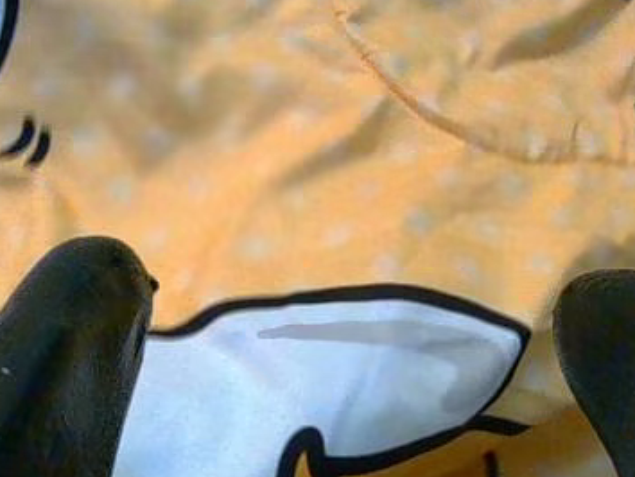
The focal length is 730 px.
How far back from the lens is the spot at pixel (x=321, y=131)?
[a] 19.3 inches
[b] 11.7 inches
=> b
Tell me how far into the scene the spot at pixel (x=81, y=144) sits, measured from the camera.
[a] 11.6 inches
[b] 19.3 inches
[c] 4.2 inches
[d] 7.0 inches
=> a
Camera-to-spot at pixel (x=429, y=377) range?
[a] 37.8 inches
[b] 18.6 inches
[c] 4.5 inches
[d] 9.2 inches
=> d
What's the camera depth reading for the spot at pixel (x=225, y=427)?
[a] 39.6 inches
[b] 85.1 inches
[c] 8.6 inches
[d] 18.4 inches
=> c
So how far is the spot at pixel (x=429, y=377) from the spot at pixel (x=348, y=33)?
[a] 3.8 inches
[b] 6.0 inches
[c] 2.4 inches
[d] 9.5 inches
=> b
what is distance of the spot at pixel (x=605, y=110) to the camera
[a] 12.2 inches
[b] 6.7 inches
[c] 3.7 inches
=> a
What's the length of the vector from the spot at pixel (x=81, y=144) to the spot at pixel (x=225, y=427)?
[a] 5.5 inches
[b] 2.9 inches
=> a
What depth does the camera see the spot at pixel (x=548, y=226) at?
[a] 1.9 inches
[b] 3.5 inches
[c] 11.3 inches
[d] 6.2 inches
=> c
